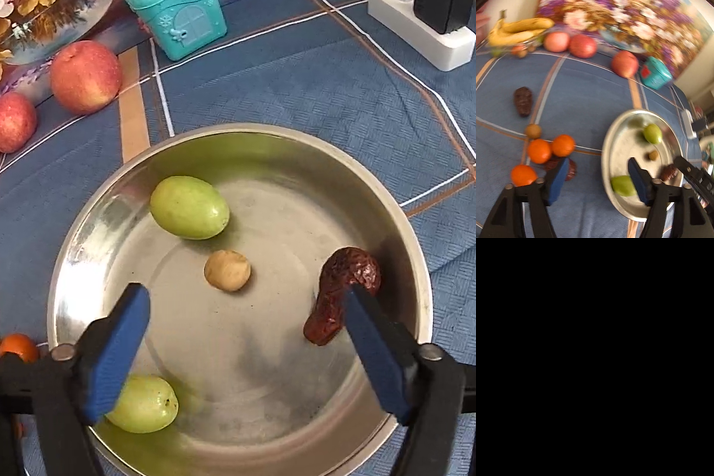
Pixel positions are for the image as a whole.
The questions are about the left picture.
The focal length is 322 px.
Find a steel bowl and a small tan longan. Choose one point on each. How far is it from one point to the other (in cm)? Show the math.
Steel bowl: pixel (397, 211), depth ~ 15.7 cm
Small tan longan: pixel (226, 270), depth ~ 18.1 cm
Gap in the image plane ~ 9.7 cm
Depth gap = 18.1 - 15.7 = 2.4 cm
Straight-line distance = sqrt(gap in the image plane**2 + depth gap**2) = sqrt(9.7**2 + 2.4**2) = 10.0 cm
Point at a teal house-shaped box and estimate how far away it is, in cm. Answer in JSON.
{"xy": [177, 7], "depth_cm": 25.3}
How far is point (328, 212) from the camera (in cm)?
19.3
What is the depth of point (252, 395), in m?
0.164
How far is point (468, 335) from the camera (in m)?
0.144
